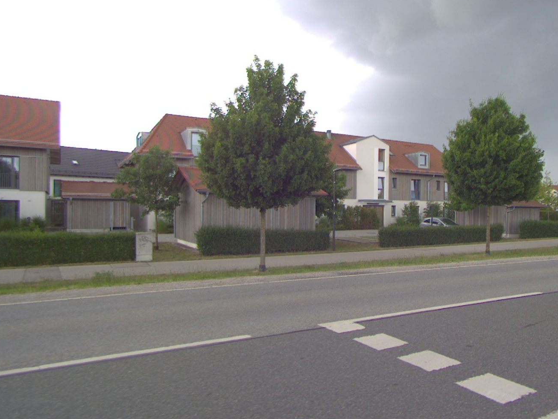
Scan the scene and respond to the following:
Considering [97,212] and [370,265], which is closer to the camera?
[370,265]

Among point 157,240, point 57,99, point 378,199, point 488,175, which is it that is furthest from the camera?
point 378,199

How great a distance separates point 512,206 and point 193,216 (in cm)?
2494

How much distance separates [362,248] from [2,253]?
1527cm

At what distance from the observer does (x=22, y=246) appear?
1617 centimetres

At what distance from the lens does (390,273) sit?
10.0m

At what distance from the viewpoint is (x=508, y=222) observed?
105 ft

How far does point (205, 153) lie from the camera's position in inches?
534

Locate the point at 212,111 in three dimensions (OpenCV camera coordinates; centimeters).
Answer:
(-212, -303, 1366)

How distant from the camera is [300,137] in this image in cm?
1249

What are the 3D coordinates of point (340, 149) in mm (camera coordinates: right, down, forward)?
(6441, -6046, 43657)

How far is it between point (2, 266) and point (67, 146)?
52014 millimetres

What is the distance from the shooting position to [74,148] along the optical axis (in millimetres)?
61626

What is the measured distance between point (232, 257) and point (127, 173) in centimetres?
758

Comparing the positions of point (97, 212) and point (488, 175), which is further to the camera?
point (97, 212)

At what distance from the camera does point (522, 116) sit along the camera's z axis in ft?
62.1

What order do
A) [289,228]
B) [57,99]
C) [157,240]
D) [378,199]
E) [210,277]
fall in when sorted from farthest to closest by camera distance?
[378,199]
[57,99]
[157,240]
[289,228]
[210,277]

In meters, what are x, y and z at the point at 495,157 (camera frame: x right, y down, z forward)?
(9.73, -2.24, 18.34)

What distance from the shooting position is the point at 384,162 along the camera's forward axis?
4447cm

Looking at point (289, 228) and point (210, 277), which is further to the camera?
point (289, 228)

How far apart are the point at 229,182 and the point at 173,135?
24225 millimetres

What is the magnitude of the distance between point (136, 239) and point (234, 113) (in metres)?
7.31

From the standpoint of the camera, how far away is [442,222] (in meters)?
26.3
